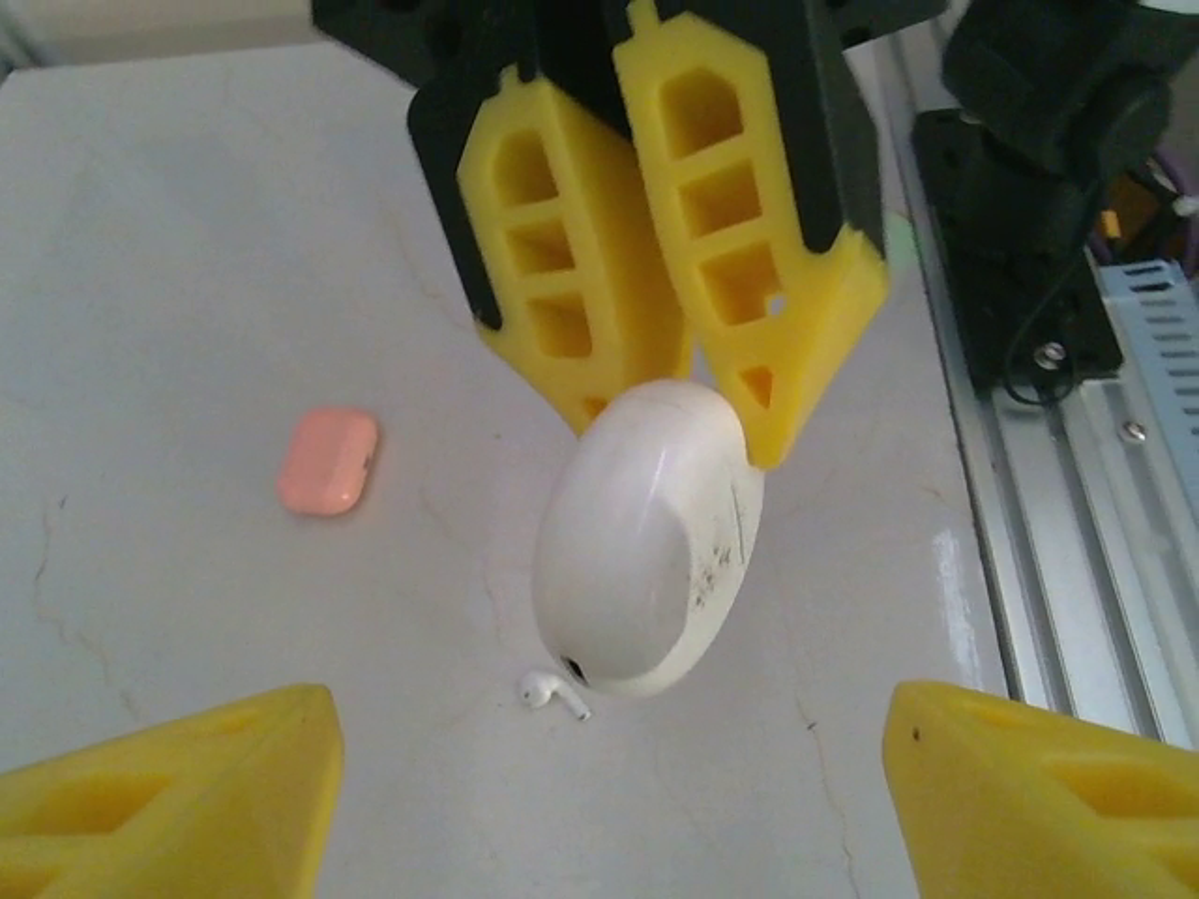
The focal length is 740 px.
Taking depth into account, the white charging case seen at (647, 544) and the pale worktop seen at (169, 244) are 21 inches apart.
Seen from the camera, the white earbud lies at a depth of 13 inches.
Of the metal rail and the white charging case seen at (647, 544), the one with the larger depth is the metal rail.
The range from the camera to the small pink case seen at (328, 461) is 15 inches.
